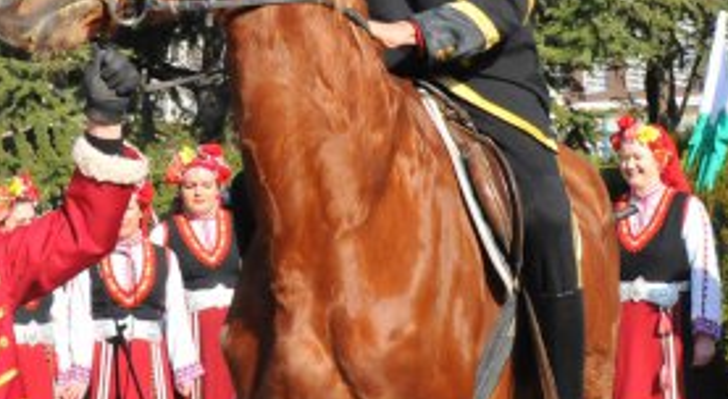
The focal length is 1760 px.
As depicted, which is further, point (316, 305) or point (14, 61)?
point (14, 61)

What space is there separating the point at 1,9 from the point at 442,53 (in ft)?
4.29

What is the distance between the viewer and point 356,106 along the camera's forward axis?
4763mm

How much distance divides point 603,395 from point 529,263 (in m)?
1.45

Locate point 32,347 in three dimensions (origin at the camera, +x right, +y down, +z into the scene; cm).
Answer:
(-190, 85, 1011)

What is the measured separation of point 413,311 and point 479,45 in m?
0.77

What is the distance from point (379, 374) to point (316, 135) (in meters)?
0.66

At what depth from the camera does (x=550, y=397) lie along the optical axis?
5.42m

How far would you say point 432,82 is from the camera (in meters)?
5.54

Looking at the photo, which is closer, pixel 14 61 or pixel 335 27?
pixel 335 27

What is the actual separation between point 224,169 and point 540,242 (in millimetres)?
5618

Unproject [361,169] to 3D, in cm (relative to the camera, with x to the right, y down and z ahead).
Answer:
(-1, -8, 476)

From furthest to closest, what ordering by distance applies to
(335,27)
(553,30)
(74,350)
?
(553,30)
(74,350)
(335,27)

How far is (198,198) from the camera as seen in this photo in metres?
10.7

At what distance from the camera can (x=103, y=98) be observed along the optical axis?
4357 millimetres

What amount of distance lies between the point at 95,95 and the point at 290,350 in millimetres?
897

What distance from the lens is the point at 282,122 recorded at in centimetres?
468

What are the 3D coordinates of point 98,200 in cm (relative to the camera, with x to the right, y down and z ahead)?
(-72, 0, 478)

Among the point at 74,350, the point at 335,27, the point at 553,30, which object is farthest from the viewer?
the point at 553,30

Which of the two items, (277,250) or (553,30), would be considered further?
(553,30)

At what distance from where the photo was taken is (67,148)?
14.8 metres

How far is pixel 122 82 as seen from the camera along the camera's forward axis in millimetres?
4327

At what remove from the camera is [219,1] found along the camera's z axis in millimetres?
4535
